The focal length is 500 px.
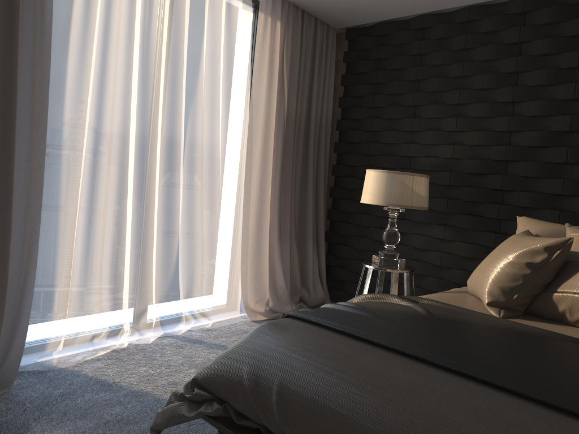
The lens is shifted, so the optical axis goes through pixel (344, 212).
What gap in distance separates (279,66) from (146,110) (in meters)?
1.24

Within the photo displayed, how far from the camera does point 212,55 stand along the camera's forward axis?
3362 mm

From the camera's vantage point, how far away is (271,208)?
3937mm

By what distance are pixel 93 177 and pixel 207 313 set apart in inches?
52.3

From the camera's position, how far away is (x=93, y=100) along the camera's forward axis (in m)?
2.75

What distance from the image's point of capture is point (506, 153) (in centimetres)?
335

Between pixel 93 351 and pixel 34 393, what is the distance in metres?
0.51

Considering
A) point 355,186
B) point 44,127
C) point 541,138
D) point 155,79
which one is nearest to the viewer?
point 44,127

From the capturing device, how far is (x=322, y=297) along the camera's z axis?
426 centimetres

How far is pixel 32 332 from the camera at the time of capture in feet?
8.49

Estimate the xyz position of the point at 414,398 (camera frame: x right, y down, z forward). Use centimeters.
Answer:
(19, 50, 134)

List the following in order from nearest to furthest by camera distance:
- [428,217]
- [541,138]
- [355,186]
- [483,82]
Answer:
1. [541,138]
2. [483,82]
3. [428,217]
4. [355,186]

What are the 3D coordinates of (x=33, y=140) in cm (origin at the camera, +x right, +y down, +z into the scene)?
(-149, -34, 239)

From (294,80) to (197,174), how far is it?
1.20 meters

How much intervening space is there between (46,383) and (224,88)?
2.12 metres

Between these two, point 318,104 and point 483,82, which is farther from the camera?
point 318,104

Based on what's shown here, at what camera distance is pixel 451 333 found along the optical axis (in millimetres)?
1745

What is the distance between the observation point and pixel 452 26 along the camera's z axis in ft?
12.0

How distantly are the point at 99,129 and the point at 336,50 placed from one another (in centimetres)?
244

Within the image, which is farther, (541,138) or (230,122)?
(230,122)

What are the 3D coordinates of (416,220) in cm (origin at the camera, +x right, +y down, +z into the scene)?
(55, 7, 382)

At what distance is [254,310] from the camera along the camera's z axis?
12.8 ft

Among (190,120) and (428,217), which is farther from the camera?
(428,217)
